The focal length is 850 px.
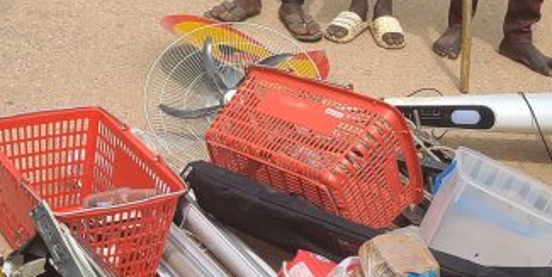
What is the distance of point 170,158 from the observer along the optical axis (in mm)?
3364

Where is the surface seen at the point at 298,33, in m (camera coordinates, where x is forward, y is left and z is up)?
(4.68, -0.12, 0.58)

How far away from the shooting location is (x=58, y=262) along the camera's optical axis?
7.59 feet

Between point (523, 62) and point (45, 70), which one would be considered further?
point (523, 62)

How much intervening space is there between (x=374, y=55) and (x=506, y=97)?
1146 millimetres

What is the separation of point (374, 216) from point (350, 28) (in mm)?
2093

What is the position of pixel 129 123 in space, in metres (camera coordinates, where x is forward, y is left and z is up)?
(3.70, 0.64, 0.07)

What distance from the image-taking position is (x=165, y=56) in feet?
12.5

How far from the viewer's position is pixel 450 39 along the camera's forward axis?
188 inches

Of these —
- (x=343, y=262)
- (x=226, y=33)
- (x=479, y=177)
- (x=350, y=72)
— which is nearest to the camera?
(x=343, y=262)

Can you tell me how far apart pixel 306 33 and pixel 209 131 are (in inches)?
73.0

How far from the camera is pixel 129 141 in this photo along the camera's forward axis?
9.24 ft

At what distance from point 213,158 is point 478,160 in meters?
0.91

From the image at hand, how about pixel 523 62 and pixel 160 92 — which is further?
pixel 523 62

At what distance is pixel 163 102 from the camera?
147 inches

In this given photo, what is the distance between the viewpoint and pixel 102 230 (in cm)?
250

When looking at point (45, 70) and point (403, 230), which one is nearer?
point (403, 230)

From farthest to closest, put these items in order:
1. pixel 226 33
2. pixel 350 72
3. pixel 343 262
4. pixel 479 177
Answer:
pixel 350 72, pixel 226 33, pixel 479 177, pixel 343 262

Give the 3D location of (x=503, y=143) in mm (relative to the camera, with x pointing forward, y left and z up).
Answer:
(3987, -1048, -23)

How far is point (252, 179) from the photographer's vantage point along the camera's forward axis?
288 cm

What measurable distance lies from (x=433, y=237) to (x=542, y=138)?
1346 mm

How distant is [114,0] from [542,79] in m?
2.41

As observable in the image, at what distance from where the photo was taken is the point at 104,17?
461 centimetres
